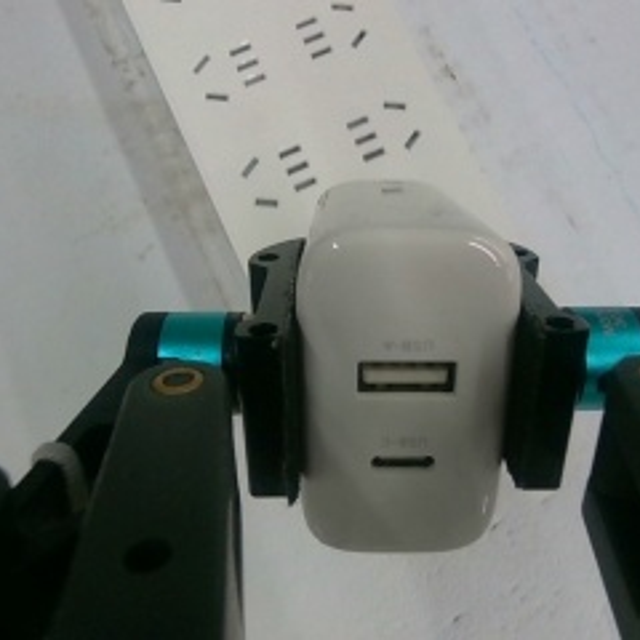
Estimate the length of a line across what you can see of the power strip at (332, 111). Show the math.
True span ~ 8.5 cm
Edge pixels: (200, 172), (423, 70)
Span in pixels = sqrt((423 - 200)**2 + (172 - 70)**2) = 245 px
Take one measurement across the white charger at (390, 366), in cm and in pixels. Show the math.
True span ~ 3.2 cm
Edge pixels: (305, 366), (508, 366)
Span in pixels = 508 - 305 = 203 px
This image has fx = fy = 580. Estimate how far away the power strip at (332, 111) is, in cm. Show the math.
Depth = focal length * true span / span in pixels = 580 * 8.5 / 245 = 20.1 cm
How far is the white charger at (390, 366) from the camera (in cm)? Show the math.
Depth = focal length * true span / span in pixels = 580 * 3.2 / 203 = 9.1 cm
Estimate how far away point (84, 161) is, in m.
0.224
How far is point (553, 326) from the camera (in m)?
0.086
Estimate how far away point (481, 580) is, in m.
0.200
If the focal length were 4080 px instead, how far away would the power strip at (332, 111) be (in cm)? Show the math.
Depth = focal length * true span / span in pixels = 4080 * 8.5 / 245 = 141.6 cm
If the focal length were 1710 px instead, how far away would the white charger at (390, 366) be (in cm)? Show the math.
Depth = focal length * true span / span in pixels = 1710 * 3.2 / 203 = 27.0 cm
